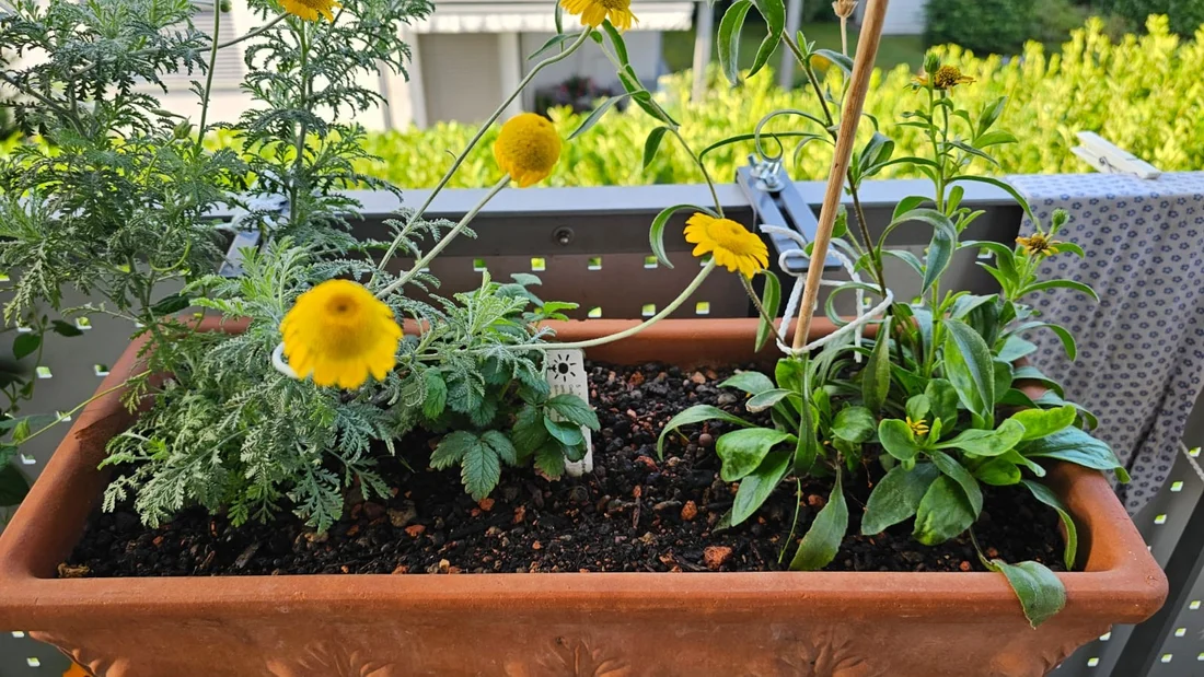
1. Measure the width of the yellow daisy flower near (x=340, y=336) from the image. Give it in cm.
4.5 cm.
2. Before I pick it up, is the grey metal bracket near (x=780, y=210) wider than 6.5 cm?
No.
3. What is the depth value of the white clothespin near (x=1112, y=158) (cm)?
76.2 cm.
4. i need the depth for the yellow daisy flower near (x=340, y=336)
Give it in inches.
17.1 in.
